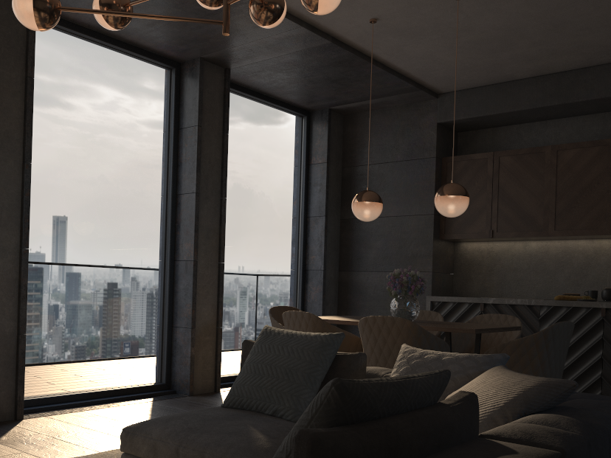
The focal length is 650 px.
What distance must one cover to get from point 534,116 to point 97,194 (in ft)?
13.8

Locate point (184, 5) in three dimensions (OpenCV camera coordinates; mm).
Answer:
(-875, -1609, 4883)

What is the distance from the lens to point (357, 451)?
1.33 metres

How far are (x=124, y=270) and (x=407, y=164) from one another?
10.6 ft

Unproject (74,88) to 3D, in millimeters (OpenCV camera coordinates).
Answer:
(-1829, -1101, 5259)

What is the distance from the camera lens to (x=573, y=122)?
6.53 metres

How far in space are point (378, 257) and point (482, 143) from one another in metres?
1.65

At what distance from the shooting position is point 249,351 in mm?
3424

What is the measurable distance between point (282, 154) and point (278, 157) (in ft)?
0.28

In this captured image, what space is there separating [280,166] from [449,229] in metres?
1.94

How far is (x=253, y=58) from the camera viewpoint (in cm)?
593

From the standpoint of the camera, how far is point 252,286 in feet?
22.2

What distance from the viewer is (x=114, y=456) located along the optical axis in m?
3.48

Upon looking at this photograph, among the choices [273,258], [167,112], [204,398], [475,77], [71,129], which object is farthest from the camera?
[273,258]

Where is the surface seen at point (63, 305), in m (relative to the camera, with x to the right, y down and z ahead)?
(-1.91, 0.60, 5.07)

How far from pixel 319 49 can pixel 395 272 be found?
6.99ft

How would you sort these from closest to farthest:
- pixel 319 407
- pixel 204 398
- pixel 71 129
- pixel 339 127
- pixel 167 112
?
pixel 319 407 < pixel 71 129 < pixel 204 398 < pixel 167 112 < pixel 339 127

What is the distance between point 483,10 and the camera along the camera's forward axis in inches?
195

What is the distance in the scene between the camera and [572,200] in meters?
6.12

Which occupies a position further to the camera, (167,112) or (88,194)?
(167,112)

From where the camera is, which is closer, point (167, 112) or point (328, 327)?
point (328, 327)

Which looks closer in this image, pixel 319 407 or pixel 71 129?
pixel 319 407

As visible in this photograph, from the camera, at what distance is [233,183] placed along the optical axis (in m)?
6.61
